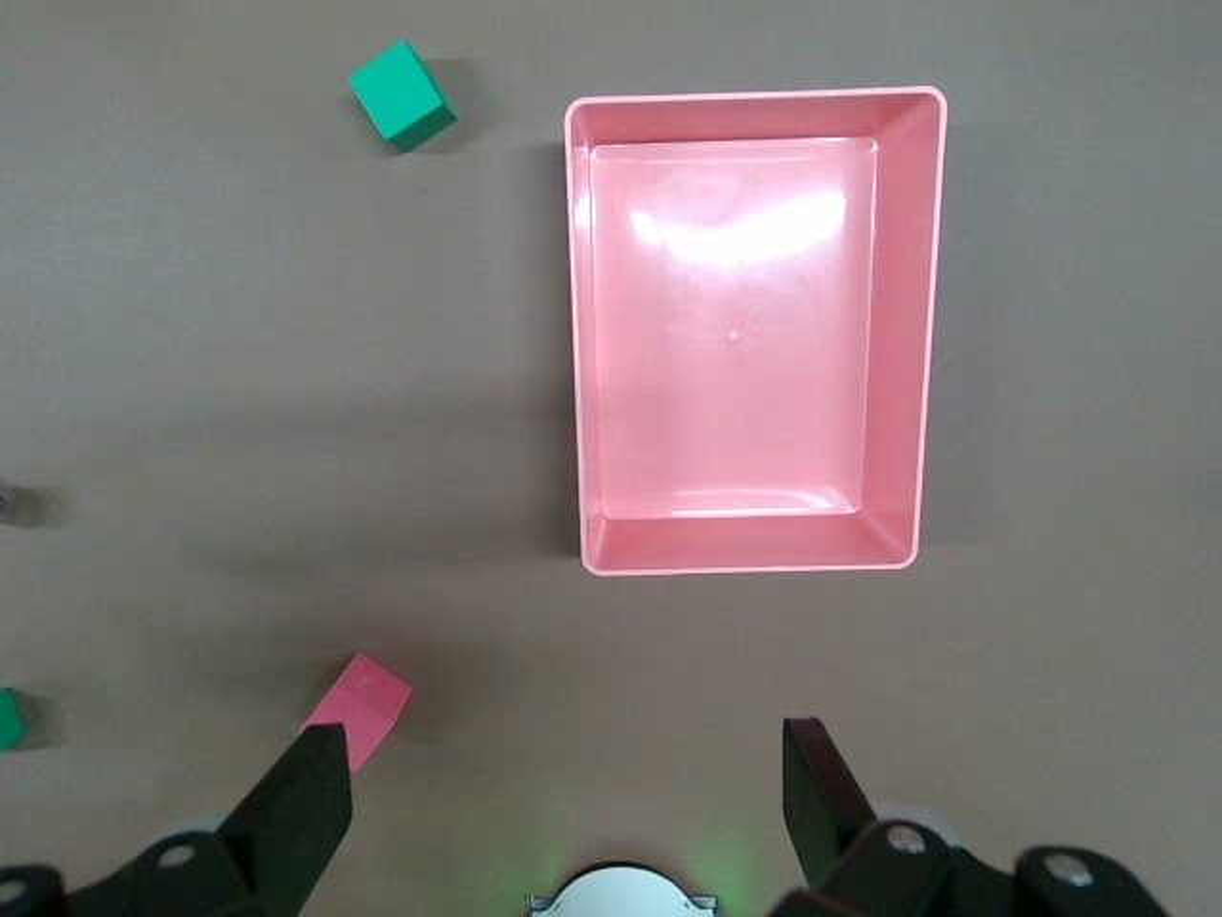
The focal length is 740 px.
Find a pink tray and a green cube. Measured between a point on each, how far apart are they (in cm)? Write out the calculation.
Pink tray: pixel (753, 234), depth: about 57.1 cm
Green cube: pixel (396, 90), depth: about 50.7 cm
Gap in the image plane: about 27.0 cm
Depth gap = 57.1 - 50.7 = 6.4 cm
Straight-line distance = sqrt(gap in the image plane^2 + depth gap^2) = sqrt(27.0^2 + 6.4^2) = 27.7 cm
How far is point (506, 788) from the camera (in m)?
0.696
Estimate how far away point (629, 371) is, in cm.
60.0
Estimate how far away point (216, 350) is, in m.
0.600
